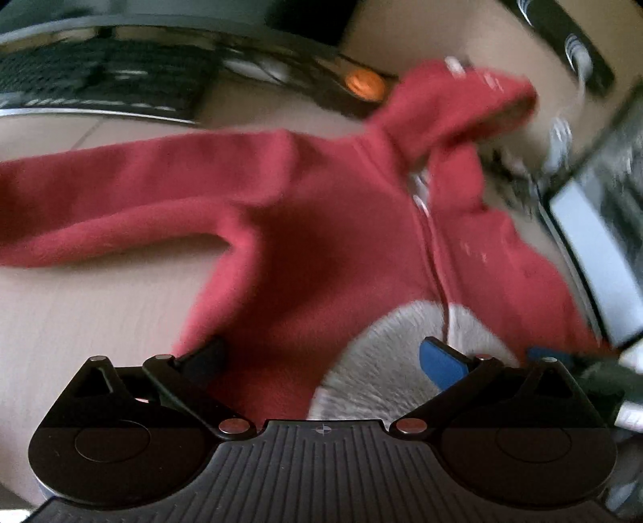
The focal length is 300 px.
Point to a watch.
This image doesn't seem to have a watch in it.
the depth at point 211,230 in cm? Roughly is fine.
That's 19 cm.
Please verify whether the lens is less than 10 cm from point 394,268.
no
Where in the image do you see the table, and how far from the camera (in cm)?
80,314, 14 cm
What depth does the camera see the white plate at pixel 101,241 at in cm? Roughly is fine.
The camera can't see the white plate from here.
